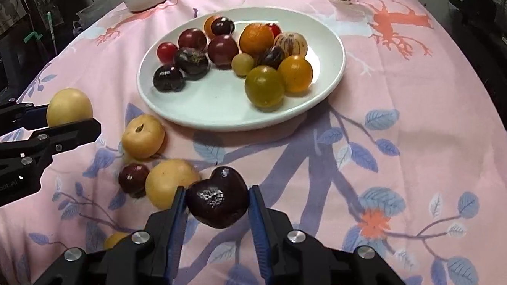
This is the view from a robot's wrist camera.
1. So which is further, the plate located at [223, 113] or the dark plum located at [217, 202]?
the plate
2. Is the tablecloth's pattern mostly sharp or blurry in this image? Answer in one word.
Sharp
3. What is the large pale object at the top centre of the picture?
It is a pale plate holding small round fruits or tomatoes.
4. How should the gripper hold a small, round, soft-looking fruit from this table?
Gently, without squeezing hard.
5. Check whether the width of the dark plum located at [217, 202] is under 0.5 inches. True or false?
false
